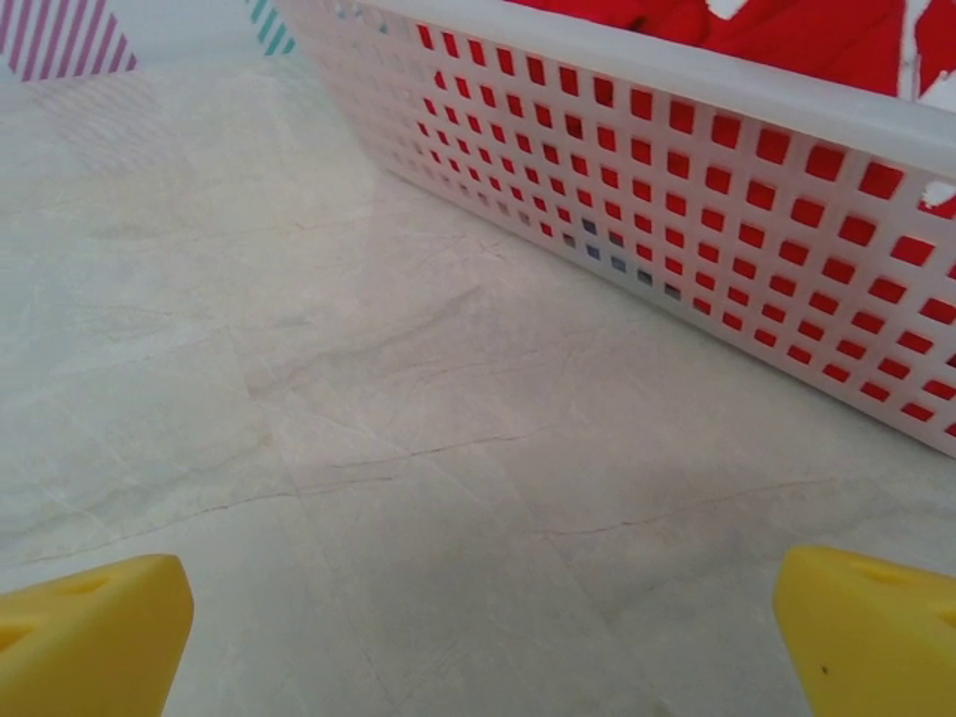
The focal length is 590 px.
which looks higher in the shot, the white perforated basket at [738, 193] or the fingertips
The white perforated basket at [738, 193].
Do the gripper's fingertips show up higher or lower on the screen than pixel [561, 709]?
Higher.
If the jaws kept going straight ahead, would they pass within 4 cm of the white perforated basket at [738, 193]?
Nope.
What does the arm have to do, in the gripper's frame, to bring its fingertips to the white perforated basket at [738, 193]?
Right 6.5 cm; up 4.5 cm; forward 8.2 cm.
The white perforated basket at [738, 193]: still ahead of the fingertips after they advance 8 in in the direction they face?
Nope.
